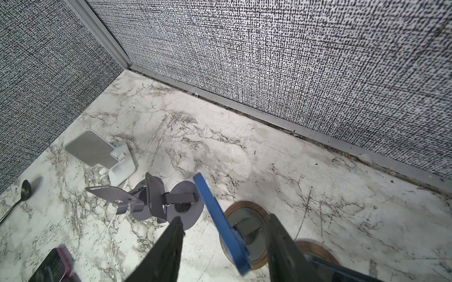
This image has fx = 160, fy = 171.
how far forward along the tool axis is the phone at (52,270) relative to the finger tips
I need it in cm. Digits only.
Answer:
10.7
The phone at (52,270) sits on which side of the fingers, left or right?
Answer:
left
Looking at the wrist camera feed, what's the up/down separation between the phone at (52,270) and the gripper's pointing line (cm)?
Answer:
down 27.8
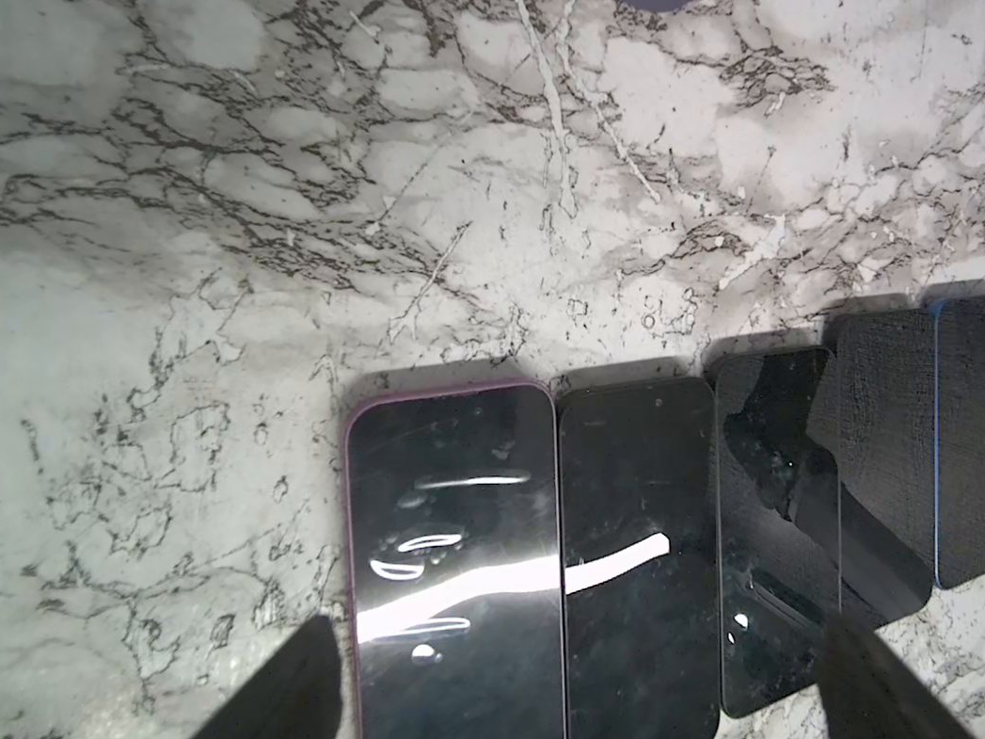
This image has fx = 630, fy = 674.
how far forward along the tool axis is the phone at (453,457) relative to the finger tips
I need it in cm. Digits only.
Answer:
10.2
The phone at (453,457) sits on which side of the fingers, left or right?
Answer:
left
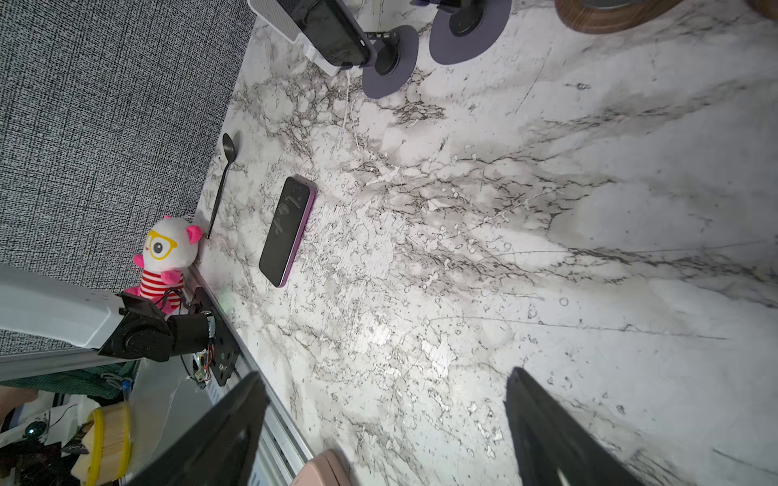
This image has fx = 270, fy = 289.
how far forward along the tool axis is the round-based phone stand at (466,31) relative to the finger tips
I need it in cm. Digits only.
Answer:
26.4
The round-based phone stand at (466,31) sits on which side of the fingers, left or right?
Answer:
right
